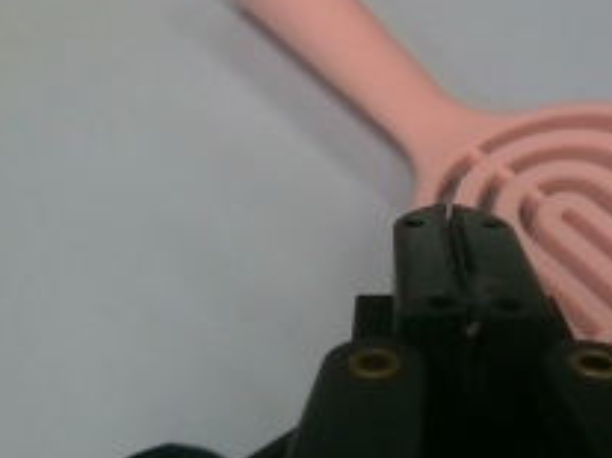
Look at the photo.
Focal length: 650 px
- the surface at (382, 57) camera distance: 0.174 m.
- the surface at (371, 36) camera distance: 0.177 m.
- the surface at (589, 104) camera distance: 0.153 m.
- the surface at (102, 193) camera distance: 0.189 m.
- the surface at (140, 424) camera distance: 0.156 m.
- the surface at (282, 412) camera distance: 0.154 m.
